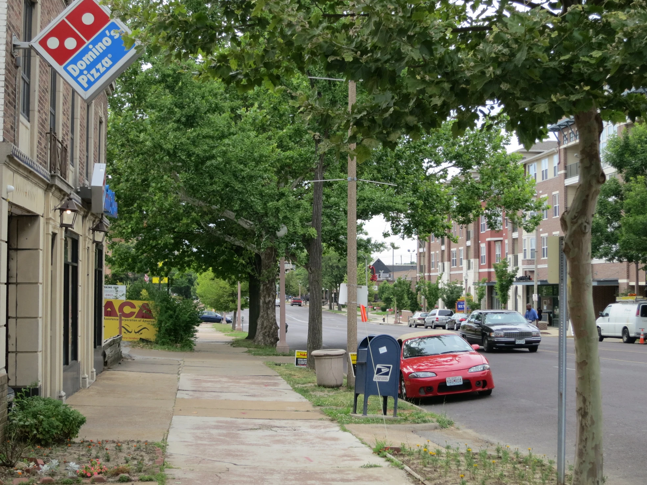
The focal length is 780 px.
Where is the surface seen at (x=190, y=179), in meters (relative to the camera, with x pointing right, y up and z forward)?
(-4.25, 2.00, 24.99)

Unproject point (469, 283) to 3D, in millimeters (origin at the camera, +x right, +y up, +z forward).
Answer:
(14251, -3993, 76758)

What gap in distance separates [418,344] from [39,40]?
9536mm

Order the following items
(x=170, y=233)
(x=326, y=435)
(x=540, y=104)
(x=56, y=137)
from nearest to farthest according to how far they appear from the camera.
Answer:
(x=540, y=104) → (x=326, y=435) → (x=56, y=137) → (x=170, y=233)

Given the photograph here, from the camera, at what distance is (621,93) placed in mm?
6456

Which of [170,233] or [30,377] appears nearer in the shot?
[30,377]

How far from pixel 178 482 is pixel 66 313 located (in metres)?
7.66

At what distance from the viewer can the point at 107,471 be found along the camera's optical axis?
300 inches

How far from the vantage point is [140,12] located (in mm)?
7999

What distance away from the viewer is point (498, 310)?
2924 cm

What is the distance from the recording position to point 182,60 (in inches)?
325

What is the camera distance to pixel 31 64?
11.3 meters

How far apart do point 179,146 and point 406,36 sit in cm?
1943

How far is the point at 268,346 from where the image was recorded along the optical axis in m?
32.4

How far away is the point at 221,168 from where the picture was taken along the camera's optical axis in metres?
24.2

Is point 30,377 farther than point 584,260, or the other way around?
point 30,377

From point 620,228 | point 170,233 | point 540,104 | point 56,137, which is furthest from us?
point 620,228

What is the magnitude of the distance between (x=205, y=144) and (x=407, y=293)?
53.9 meters

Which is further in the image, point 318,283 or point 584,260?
point 318,283

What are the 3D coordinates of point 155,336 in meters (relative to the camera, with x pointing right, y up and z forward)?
(-6.62, -3.72, 30.92)

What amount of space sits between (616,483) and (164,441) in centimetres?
515

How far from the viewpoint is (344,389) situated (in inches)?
645

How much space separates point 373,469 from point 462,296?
65973mm
